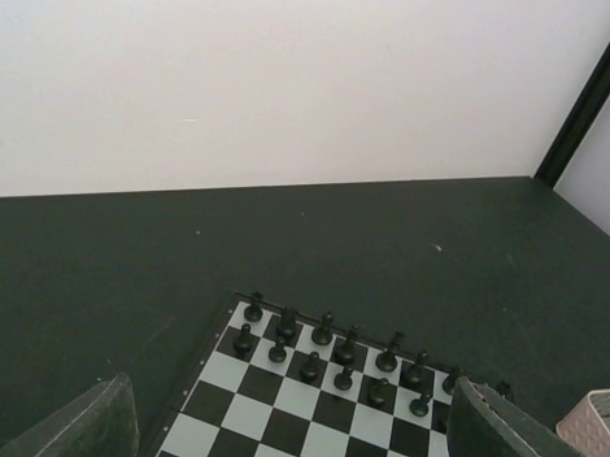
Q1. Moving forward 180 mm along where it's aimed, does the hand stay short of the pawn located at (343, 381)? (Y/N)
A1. Y

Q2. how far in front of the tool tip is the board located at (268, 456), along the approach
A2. 190 mm

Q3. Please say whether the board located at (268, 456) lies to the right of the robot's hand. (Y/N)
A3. N

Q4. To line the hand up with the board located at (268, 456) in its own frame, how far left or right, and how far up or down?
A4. Left by 20 mm, down by 231 mm

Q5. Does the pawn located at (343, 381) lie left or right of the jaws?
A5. Right

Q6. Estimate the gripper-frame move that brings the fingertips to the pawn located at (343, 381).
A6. Right by 39 mm, down by 222 mm, forward by 260 mm

